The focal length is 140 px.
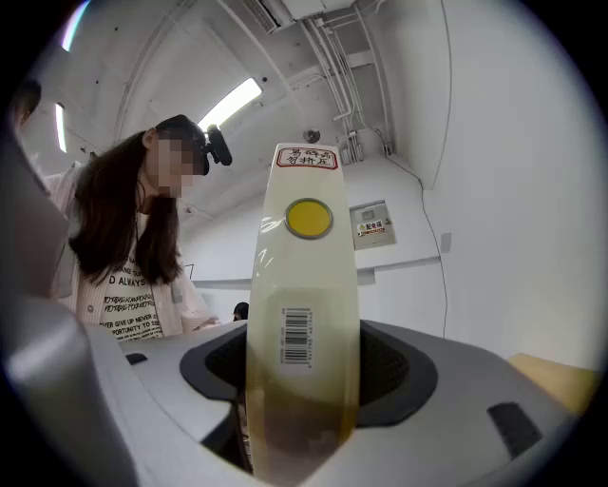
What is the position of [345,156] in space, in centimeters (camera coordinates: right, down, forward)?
(58.8, -128.7, 188.7)

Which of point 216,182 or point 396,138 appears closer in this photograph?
point 396,138

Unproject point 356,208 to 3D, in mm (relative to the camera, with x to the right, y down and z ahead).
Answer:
(633, -429, 1686)

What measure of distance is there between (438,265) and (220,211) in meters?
4.08

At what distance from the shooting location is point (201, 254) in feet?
9.79

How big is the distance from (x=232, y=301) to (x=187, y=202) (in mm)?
2771

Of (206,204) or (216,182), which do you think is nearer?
(216,182)

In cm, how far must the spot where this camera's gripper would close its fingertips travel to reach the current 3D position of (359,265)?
142.0

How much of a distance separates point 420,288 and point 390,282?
287 millimetres

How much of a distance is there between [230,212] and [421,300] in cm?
361.2

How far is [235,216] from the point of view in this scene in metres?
2.83

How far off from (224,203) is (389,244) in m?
3.27

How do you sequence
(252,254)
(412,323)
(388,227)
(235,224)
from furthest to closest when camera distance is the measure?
(235,224), (252,254), (388,227), (412,323)

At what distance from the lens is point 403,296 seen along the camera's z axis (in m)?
1.14

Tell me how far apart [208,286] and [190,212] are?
7.141 ft

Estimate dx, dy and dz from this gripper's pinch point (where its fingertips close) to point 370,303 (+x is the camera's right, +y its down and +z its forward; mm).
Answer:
(643, 543, 1176)

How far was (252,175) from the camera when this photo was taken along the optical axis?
7.683 ft

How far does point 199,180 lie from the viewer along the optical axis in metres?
2.42

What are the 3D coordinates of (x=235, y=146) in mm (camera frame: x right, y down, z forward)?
(-1107, -1519, 1869)

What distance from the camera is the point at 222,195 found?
9.061ft

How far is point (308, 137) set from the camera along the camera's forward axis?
146.6 centimetres

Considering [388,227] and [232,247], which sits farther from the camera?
[232,247]

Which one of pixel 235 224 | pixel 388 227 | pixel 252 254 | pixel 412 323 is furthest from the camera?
pixel 235 224

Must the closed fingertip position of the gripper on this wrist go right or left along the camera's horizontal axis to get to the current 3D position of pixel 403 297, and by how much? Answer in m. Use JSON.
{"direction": "right", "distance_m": 0.915}

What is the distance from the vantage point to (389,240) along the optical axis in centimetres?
135.6

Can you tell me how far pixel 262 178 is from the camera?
7.788 feet

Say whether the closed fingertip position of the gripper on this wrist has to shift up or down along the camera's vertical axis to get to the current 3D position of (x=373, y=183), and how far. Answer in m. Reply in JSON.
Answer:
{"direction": "up", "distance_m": 0.841}
